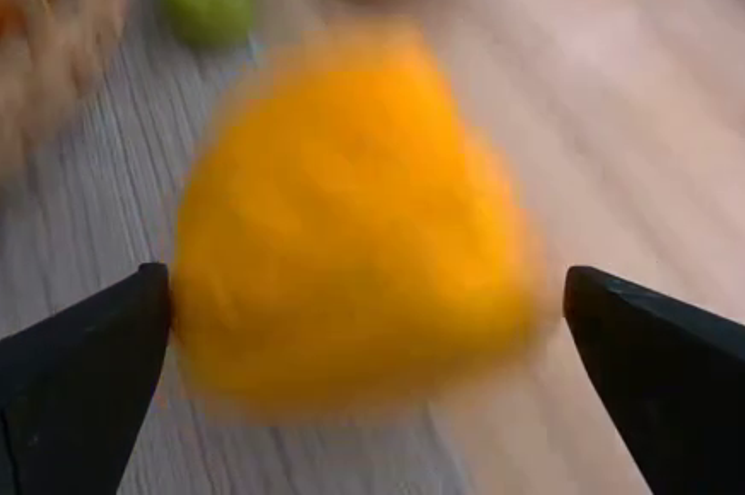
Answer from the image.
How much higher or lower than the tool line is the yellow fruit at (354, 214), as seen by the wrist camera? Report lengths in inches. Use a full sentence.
The vertical component of the yellow fruit at (354, 214)'s offset from the gripper axis, in the wrist image, is 1 inch up.
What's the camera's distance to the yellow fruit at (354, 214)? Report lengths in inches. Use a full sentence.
The distance between the lens and the yellow fruit at (354, 214) is 3 inches.
